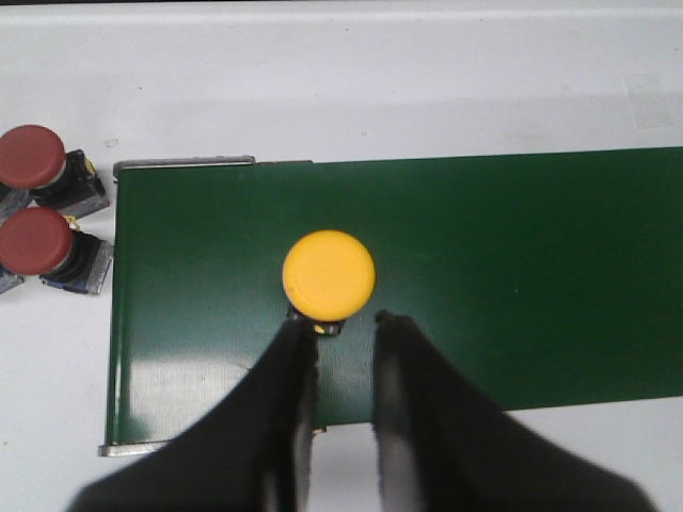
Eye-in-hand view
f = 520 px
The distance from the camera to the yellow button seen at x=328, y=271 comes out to 9.4 inches.
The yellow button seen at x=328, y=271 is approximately 1.7 inches in width.
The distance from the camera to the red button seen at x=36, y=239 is 10.9 inches.
